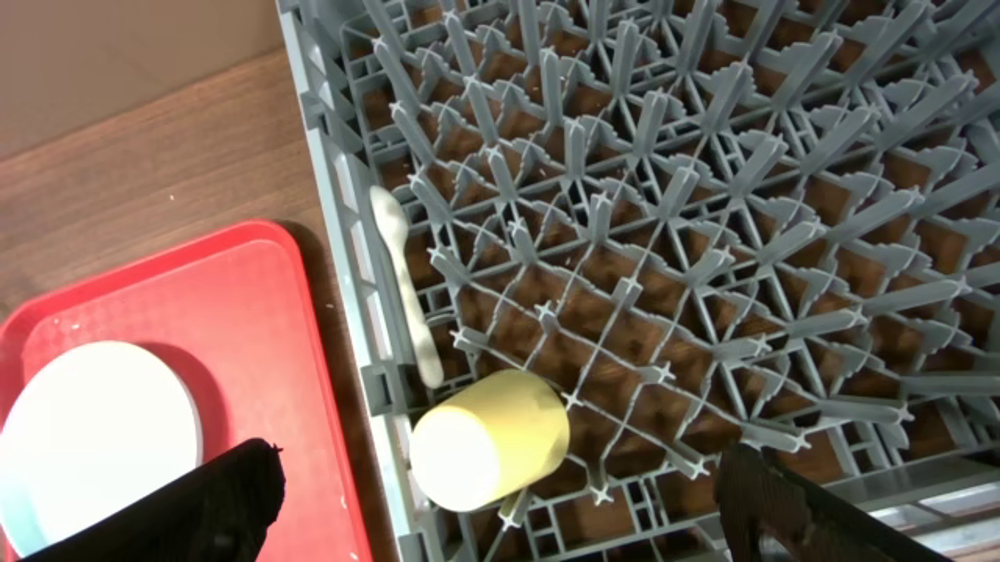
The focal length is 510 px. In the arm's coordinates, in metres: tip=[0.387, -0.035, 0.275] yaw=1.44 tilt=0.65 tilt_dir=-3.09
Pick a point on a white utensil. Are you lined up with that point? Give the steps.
White utensil: pixel (391, 217)
Going straight down, the gripper lands at: (543, 410)
Gap right in the image ≈ -0.113 m
Gap up in the image ≈ 0.137 m
Image right, in the arm's axes = (cos(yaw), sin(yaw)) = (cos(1.44), sin(1.44)) = (0.130, 0.991)
Image up, in the arm's axes = (-sin(yaw), cos(yaw)) = (-0.991, 0.130)
Move = gap right × image right + gap up × image up = -0.113 × (0.130, 0.991) + 0.137 × (-0.991, 0.130) = (-0.150, -0.094) m
Goal = tip + move = (0.387, -0.035) + (-0.150, -0.094) = (0.237, -0.129) m
Distance to move = √((-0.150)² + (-0.094)²) = 0.177 m
Lined up (within 0.02 m)? 0.177 ≥ 0.02, so no
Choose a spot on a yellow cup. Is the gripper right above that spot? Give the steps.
Yellow cup: pixel (491, 439)
Going straight down, the gripper lands at: (543, 410)
Gap right in the image ≈ -0.026 m
Gap up in the image ≈ -0.014 m
Image right, in the arm's axes = (cos(yaw), sin(yaw)) = (cos(1.44), sin(1.44)) = (0.130, 0.991)
Image up, in the arm's axes = (-sin(yaw), cos(yaw)) = (-0.991, 0.130)
Move = gap right × image right + gap up × image up = -0.026 × (0.130, 0.991) + (-0.014) × (-0.991, 0.130) = (0.010, -0.028) m
Goal = tip + move = (0.387, -0.035) + (0.010, -0.028) = (0.397, -0.063) m
Distance to move = √(0.010² + (-0.028)²) = 0.030 m
Lined up (within 0.02 m)? 0.030 ≥ 0.02, so no
